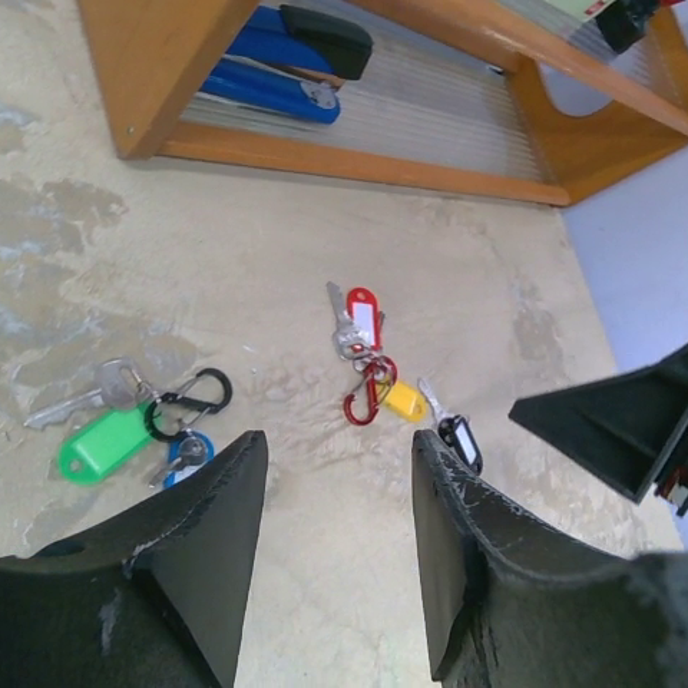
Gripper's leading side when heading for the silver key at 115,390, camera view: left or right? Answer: Left.
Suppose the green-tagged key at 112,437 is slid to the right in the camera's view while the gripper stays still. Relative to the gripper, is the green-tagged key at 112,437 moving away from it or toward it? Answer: Toward it.
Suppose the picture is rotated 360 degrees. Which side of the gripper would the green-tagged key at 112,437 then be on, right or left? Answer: Left.
